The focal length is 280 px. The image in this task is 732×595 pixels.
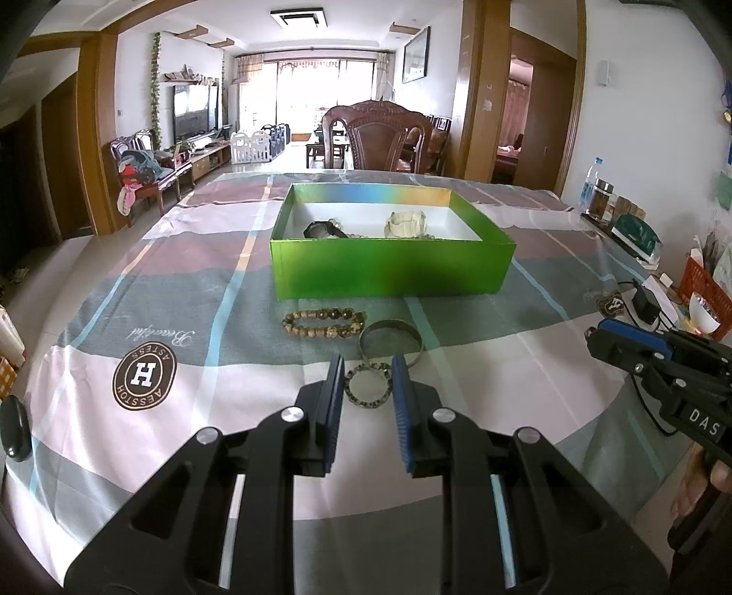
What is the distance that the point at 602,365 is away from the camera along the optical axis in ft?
0.79

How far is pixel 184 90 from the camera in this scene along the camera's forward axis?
275.0 centimetres

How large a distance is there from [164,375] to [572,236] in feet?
2.65

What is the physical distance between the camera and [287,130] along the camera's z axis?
189.88 inches

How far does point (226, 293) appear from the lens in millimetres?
299

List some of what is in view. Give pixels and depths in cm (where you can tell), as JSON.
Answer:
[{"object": "green box", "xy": [389, 270], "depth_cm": 29.2}, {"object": "cloth", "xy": [228, 284], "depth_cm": 31.2}, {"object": "small ring-shaped band", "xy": [366, 403]}, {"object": "metal bangle", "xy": [389, 322]}, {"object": "bead bracelet", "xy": [320, 315]}]

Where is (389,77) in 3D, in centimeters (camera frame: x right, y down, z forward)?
(46.8, -442.3, 461.8)

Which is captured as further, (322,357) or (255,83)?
(255,83)

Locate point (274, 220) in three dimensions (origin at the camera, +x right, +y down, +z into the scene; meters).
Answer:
(-0.162, -0.123, 0.466)

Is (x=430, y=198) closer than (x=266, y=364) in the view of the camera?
No

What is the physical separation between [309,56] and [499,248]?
6241 mm

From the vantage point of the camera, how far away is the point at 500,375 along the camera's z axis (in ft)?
0.77

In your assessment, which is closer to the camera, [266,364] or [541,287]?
[266,364]

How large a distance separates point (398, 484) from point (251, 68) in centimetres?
654.6

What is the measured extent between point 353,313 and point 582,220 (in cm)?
80.3

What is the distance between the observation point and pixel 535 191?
84.3 cm

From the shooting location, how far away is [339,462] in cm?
16.7

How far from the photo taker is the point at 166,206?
2516mm
